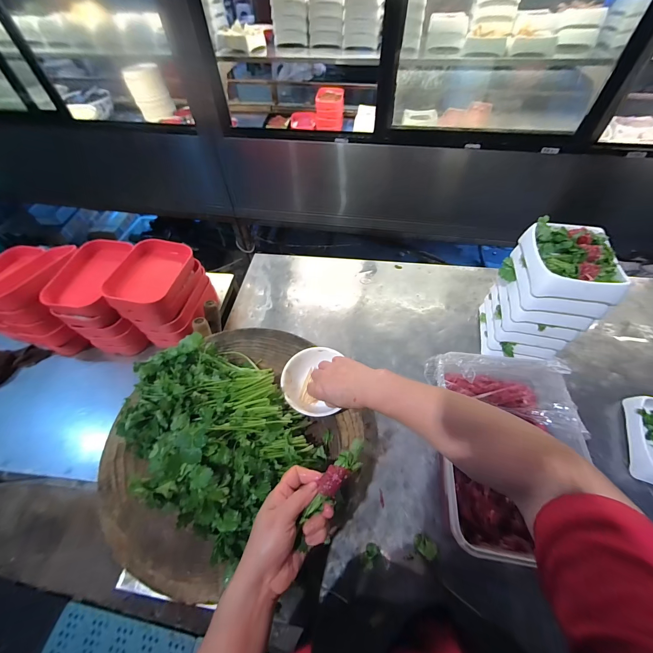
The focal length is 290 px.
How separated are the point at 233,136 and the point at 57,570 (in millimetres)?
1752

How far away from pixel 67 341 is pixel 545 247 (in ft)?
3.35

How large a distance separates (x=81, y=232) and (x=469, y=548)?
2.89 metres

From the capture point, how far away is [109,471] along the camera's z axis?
43.8cm

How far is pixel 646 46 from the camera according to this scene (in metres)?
0.72

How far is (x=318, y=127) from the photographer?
1.38 metres

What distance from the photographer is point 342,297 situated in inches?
31.09

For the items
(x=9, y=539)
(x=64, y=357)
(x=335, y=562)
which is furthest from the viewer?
(x=9, y=539)

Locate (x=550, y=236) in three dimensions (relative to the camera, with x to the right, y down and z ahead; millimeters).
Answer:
(400, -161, 518)

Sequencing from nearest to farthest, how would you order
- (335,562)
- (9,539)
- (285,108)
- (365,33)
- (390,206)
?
1. (335,562)
2. (365,33)
3. (9,539)
4. (285,108)
5. (390,206)

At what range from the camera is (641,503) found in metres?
0.50

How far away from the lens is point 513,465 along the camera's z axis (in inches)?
10.82

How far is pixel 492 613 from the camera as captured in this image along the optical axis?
40.5 centimetres

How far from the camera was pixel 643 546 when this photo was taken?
18.5 centimetres

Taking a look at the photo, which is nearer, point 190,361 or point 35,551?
point 190,361

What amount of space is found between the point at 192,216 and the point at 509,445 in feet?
6.26

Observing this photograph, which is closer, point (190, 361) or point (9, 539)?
point (190, 361)

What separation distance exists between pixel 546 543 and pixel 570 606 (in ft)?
0.13

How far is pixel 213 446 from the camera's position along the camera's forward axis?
0.38m

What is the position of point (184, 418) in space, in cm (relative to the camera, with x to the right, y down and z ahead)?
(-21.1, 13.7, 43.0)

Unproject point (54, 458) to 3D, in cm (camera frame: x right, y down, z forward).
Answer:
(-58.2, 28.3, 61.9)

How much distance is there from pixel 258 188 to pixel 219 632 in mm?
1518

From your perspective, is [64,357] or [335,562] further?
[64,357]
